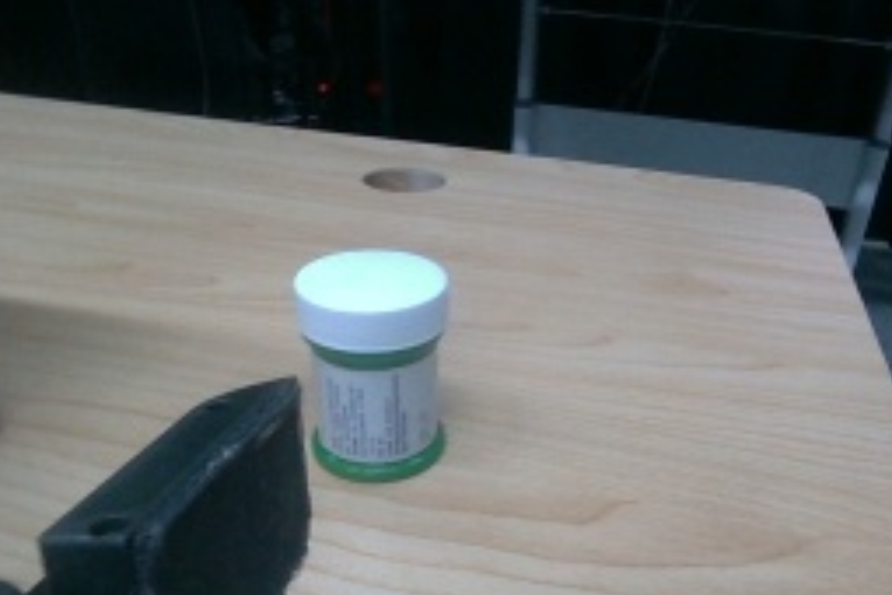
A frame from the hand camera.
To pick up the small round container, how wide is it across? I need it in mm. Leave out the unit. 32
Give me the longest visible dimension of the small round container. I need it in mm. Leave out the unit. 66
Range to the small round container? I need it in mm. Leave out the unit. 200
